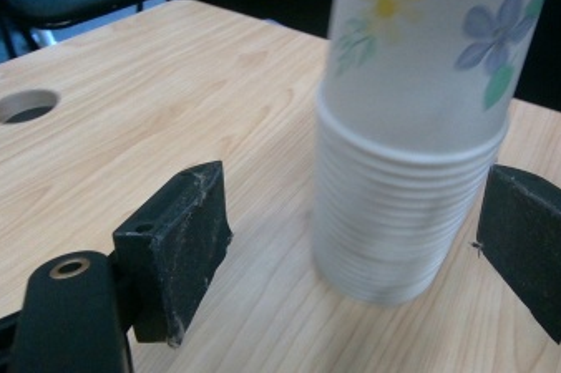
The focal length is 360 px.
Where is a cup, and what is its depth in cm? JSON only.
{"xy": [430, 32], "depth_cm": 9.5}
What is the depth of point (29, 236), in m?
0.20
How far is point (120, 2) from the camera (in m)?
0.97
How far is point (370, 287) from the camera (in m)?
0.17
